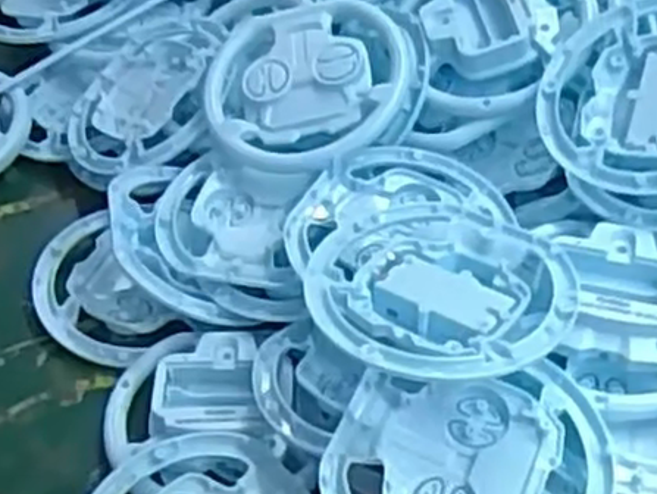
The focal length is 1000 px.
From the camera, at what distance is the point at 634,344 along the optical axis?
394 millimetres

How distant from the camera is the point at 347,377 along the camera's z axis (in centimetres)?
41.9

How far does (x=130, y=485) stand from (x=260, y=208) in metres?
0.151

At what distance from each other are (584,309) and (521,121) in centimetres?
12.9

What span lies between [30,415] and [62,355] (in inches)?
1.48

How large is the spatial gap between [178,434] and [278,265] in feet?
0.293

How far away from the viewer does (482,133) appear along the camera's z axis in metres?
0.497

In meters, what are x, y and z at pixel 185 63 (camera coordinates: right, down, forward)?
(-0.079, -0.101, 0.549)

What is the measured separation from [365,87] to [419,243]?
10.7cm

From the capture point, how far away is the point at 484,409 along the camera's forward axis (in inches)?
15.01

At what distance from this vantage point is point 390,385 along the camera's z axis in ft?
1.264

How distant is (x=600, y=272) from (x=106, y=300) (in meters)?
0.237

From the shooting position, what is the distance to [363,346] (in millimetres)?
365

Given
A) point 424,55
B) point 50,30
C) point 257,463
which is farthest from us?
point 50,30

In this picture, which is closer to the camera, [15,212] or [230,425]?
[230,425]

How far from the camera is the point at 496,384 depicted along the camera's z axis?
379 millimetres

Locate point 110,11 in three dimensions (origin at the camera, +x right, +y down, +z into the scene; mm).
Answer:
(-137, -148, 624)

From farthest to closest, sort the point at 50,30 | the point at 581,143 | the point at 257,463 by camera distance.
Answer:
the point at 50,30, the point at 581,143, the point at 257,463

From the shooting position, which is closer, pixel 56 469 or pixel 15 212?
pixel 56 469

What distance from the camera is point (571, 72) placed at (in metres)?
0.483

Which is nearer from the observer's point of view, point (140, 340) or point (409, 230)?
point (409, 230)

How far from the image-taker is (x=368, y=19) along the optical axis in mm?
521

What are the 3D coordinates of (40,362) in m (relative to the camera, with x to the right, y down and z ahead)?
(-0.138, 0.055, 0.477)
